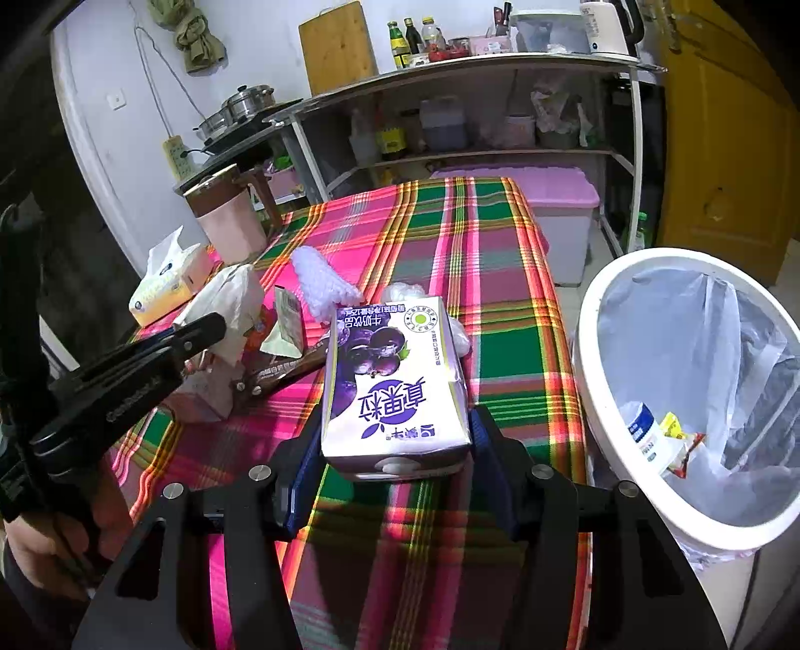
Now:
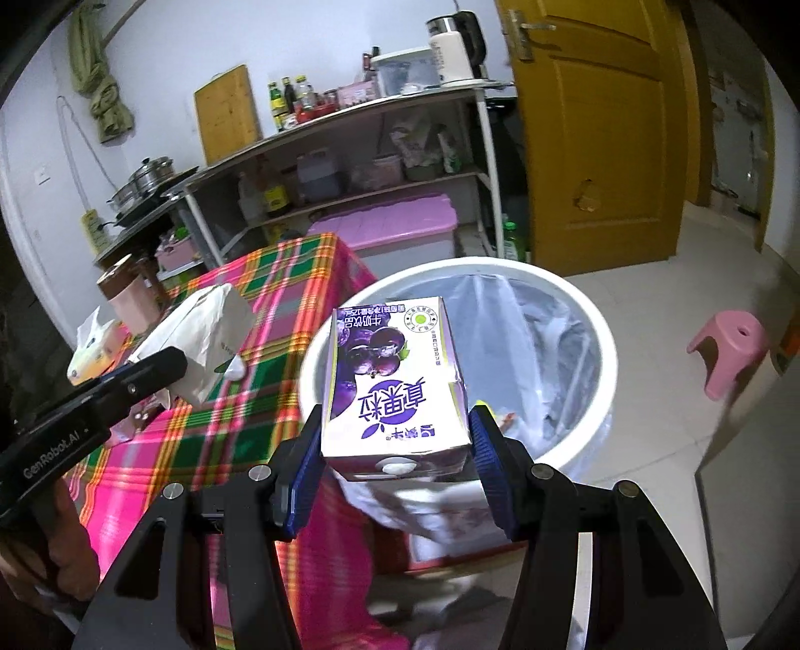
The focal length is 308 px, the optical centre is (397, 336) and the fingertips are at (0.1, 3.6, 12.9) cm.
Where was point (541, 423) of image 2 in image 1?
[722, 450]
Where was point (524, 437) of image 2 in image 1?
[701, 461]
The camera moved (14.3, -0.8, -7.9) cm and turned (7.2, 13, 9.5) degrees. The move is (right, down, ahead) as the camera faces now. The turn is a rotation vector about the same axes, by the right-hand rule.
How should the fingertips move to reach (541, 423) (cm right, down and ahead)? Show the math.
In image 1: (722, 450)
Lens distortion: too large to triangulate
Depth by eye: about 29.2 cm
Right of the camera: about 15.2 cm
Down from the camera: about 9.2 cm
Offset = (right, down, depth) - fingertips = (15.2, 9.2, 29.2) - (0.1, 3.6, 12.9) = (15.1, 5.6, 16.3) cm
Would the fingertips close on that exact spot? no
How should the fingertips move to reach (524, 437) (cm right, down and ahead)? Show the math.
In image 1: (701, 461)
Lens distortion: too large to triangulate
Depth by eye: about 30.1 cm
Right of the camera: about 13.7 cm
Down from the camera: about 10.9 cm
Offset = (right, down, depth) - fingertips = (13.7, 10.9, 30.1) - (0.1, 3.6, 12.9) = (13.6, 7.3, 17.2) cm
Would the fingertips close on that exact spot? no
